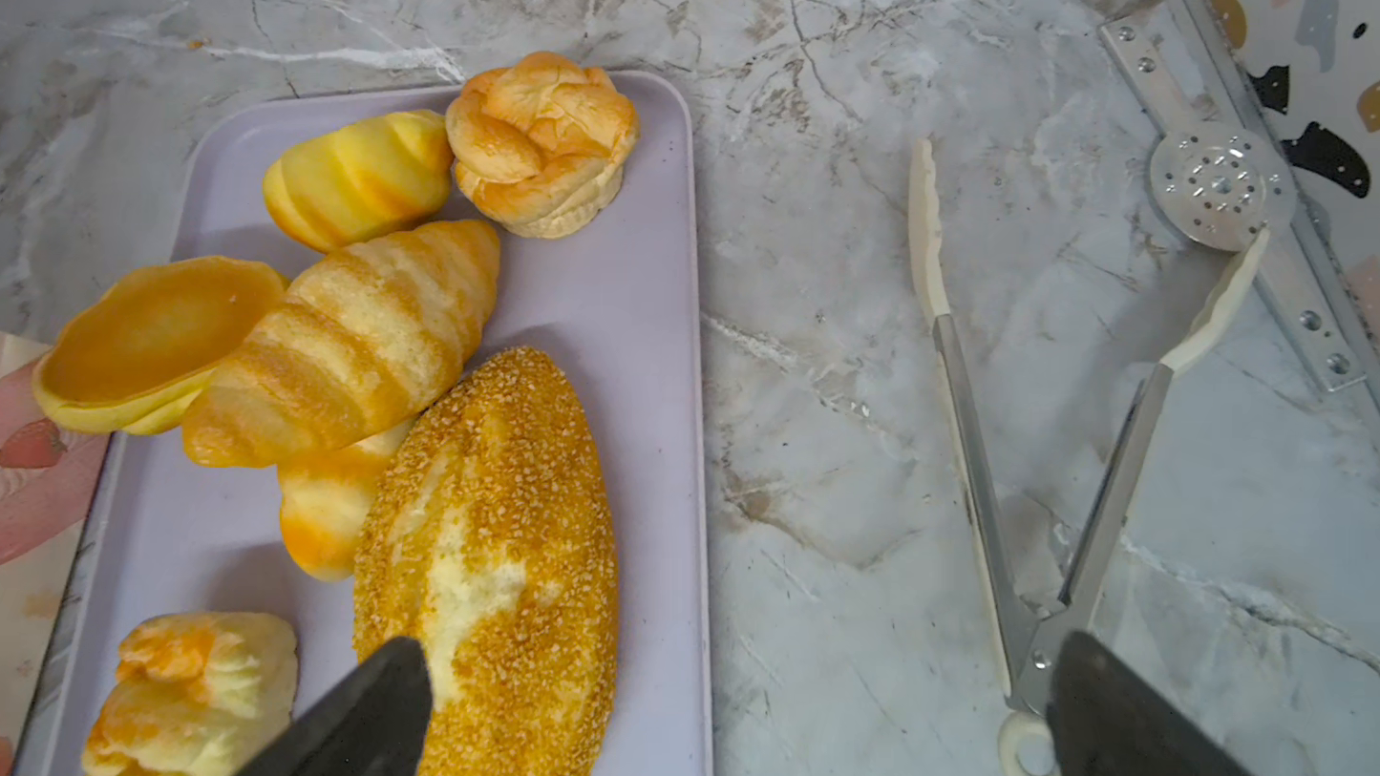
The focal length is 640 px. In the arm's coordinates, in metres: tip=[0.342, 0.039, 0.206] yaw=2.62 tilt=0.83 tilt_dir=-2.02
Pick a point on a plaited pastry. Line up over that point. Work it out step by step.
Plaited pastry: at (540, 118)
Spot straight below the gripper: (770, 599)
Error right in the picture ≈ -0.102 m
Error up in the picture ≈ 0.198 m
Picture right, in the arm's axes = (cos(yaw), sin(yaw)) = (cos(2.62), sin(2.62)) = (-0.867, 0.498)
Picture up, in the arm's axes = (-sin(yaw), cos(yaw)) = (-0.498, -0.867)
Move = error right * picture right + error up * picture up = -0.102 * (-0.867, 0.498) + 0.198 * (-0.498, -0.867) = (-0.010, -0.222) m
New position = tip + move = (0.342, 0.039) + (-0.010, -0.222) = (0.332, -0.183) m
Length of the move = sqrt((-0.010)^2 + (-0.222)^2) = 0.222 m
Lined up before the move (within 0.02 m)? 0.222 >= 0.02, so no
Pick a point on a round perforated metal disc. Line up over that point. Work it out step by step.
Round perforated metal disc: at (1221, 181)
Spot straight below the gripper: (770, 599)
Error right in the picture ≈ 0.226 m
Error up in the picture ≈ 0.176 m
Picture right, in the arm's axes = (cos(yaw), sin(yaw)) = (cos(2.62), sin(2.62)) = (-0.867, 0.498)
Picture up, in the arm's axes = (-sin(yaw), cos(yaw)) = (-0.498, -0.867)
Move = error right * picture right + error up * picture up = 0.226 * (-0.867, 0.498) + 0.176 * (-0.498, -0.867) = (-0.284, -0.040) m
New position = tip + move = (0.342, 0.039) + (-0.284, -0.040) = (0.058, -0.001) m
Length of the move = sqrt((-0.284)^2 + (-0.040)^2) = 0.287 m
Lined up before the move (within 0.02 m)? 0.287 >= 0.02, so no
